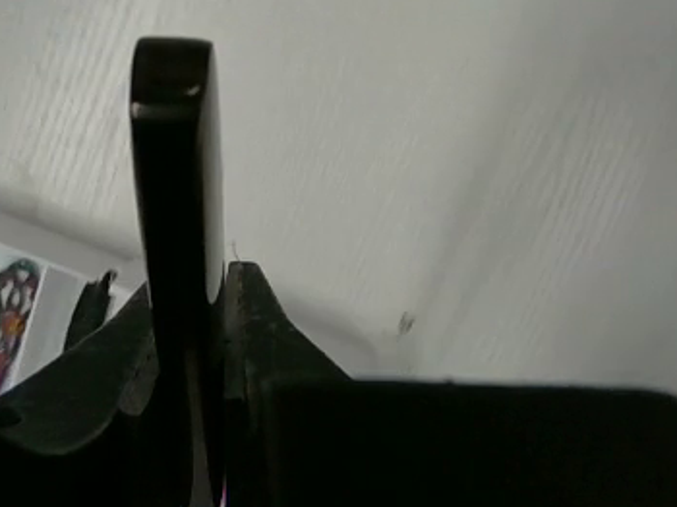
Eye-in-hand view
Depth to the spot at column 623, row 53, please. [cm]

33.2 centimeters

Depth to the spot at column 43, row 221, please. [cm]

35.4 centimeters

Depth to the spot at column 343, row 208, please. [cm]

35.2 centimeters

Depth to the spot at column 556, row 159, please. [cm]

34.5 centimeters

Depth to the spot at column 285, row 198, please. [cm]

35.0 centimeters

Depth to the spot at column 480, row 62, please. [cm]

33.3 centimeters

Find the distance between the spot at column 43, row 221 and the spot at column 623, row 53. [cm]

27.3 centimeters

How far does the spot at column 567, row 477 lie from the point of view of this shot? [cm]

3.5 centimeters

